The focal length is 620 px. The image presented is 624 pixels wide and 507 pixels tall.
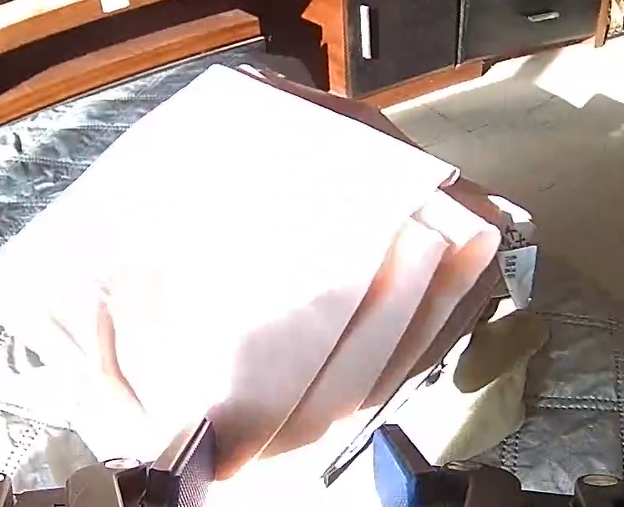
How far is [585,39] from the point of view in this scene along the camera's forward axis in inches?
60.06

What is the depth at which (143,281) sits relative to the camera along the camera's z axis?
0.528 ft

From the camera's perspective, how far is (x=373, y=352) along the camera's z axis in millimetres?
127

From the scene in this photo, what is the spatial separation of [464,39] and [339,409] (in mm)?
1303

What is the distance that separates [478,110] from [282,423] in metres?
1.237

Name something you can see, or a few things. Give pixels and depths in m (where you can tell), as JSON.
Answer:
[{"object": "white care label", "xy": [519, 257]}, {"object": "folded pink garment", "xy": [268, 270], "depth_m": 0.141}]

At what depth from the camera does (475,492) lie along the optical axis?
8.2 centimetres

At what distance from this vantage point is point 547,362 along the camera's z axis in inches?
9.77

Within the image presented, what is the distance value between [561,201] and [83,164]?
84.3 cm

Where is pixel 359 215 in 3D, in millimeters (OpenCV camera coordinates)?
(11, -8, 140)

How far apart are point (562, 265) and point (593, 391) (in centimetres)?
7.9

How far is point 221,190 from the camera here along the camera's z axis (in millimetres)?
166

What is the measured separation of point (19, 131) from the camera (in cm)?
43.2

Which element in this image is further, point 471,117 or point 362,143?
point 471,117

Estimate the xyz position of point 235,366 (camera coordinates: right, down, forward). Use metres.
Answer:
(-0.016, 0.024, 0.130)

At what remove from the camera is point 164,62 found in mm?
931

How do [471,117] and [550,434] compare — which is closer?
[550,434]

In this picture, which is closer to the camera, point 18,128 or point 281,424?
point 281,424
